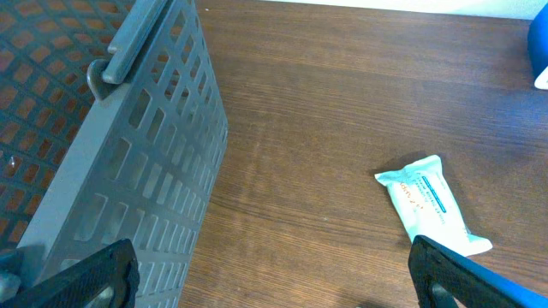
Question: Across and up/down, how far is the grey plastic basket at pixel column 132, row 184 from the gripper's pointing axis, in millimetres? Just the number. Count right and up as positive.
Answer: (-98, -30)

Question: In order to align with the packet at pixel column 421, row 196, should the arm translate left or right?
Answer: right

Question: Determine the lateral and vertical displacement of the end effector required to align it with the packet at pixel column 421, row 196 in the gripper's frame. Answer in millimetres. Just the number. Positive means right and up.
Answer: (179, -123)

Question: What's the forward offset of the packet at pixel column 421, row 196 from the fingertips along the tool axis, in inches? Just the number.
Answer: 8.3

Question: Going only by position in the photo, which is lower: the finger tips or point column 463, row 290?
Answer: point column 463, row 290

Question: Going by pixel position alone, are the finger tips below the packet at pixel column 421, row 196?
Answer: yes

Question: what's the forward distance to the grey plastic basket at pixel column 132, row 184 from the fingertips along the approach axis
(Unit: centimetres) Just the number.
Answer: 9.1

